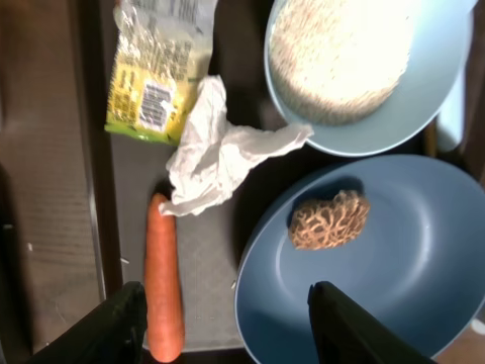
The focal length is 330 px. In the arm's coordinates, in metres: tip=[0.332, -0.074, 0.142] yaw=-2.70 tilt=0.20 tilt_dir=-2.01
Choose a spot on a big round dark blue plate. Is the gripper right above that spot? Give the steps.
Big round dark blue plate: pixel (414, 269)
Where the gripper would land: (199, 179)
Error right in the image ~ 0.192 m
Error up in the image ~ -0.103 m
Image right, in the arm's axes = (cos(yaw), sin(yaw)) = (cos(-2.70), sin(-2.70)) = (-0.904, -0.427)
Image up, in the arm's axes = (-sin(yaw), cos(yaw)) = (0.427, -0.904)
Move = error right * image right + error up * image up = 0.192 * (-0.904, -0.427) + (-0.103) * (0.427, -0.904) = (-0.218, 0.011) m
Goal = tip + move = (0.332, -0.074) + (-0.218, 0.011) = (0.114, -0.063) m
Length of the move = sqrt((-0.218)**2 + 0.011**2) = 0.218 m
Lined up (within 0.02 m)? 0.218 >= 0.02, so no
